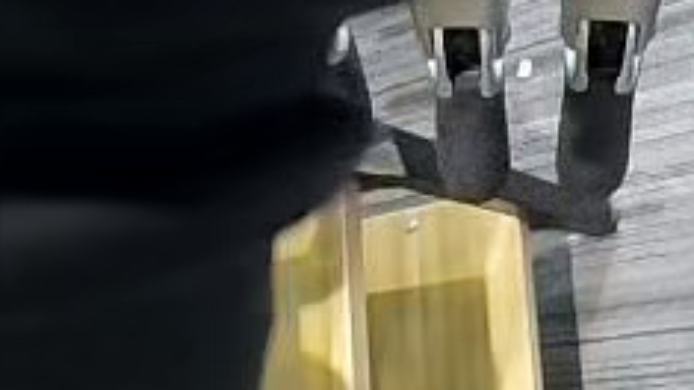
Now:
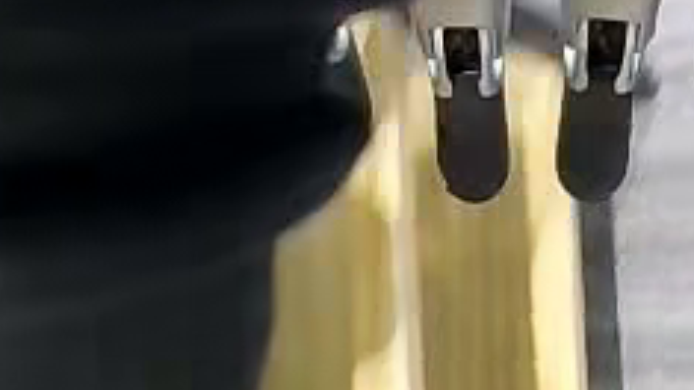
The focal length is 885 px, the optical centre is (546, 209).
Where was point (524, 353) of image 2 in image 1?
out of view
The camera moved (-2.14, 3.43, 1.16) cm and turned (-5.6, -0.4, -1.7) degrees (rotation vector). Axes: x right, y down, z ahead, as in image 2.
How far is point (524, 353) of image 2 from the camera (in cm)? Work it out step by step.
In image 1: out of view, so can't triangulate
Depth ~ 56.6 cm
